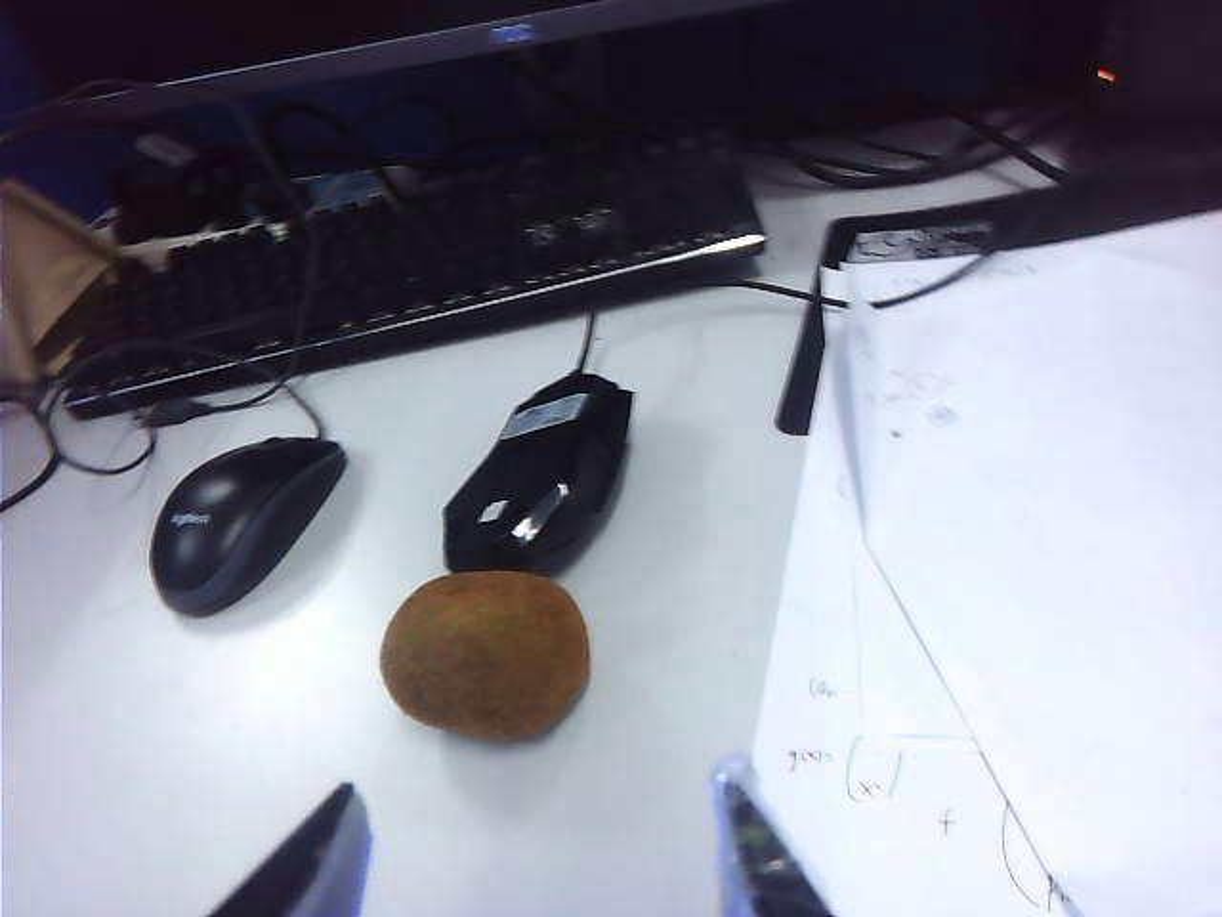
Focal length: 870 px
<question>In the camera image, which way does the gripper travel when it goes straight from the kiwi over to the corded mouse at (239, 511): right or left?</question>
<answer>left</answer>
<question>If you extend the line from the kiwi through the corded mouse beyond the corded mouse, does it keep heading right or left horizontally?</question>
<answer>left</answer>
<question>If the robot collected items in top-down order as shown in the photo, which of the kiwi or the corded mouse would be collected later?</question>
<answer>the kiwi</answer>
